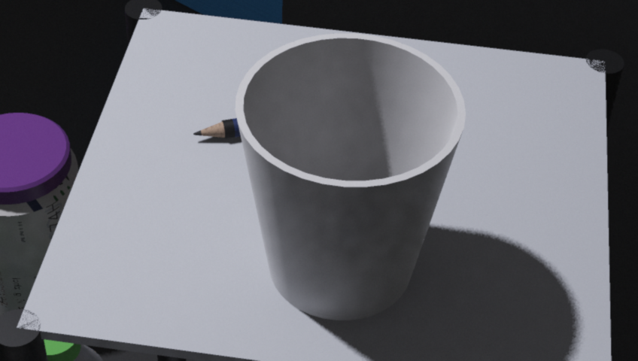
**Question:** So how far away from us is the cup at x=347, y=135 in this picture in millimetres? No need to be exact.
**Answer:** Approximately 537 mm.

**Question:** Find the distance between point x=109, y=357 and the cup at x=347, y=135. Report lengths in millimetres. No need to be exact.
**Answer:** Approximately 410 mm.

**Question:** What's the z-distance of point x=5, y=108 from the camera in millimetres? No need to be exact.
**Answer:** Roughly 2268 mm from the viewpoint.

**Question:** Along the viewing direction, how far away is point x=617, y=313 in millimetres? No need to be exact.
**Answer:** Point x=617, y=313 sits about 1091 mm away.

